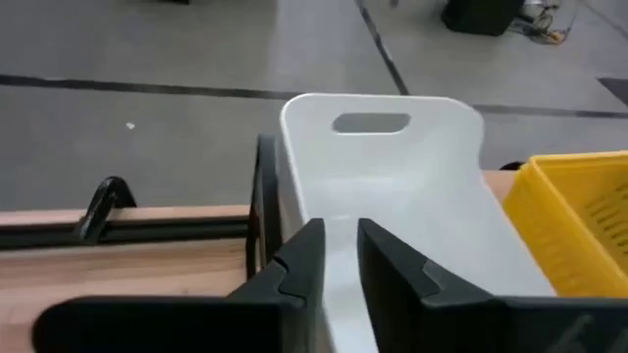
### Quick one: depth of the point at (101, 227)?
The distance between the lens and the point at (101, 227) is 336 millimeters.

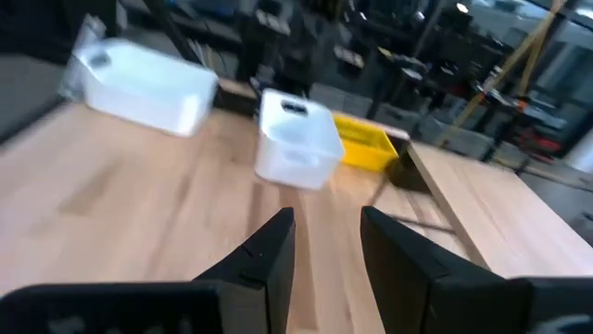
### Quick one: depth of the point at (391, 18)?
The distance between the lens and the point at (391, 18) is 3118 millimeters.

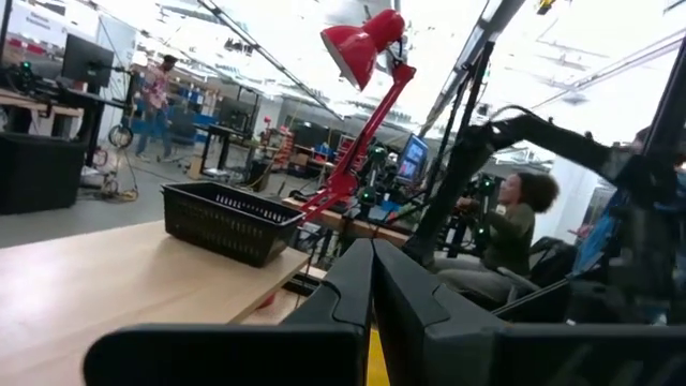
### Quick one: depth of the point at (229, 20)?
The distance between the lens and the point at (229, 20) is 4327 millimeters.

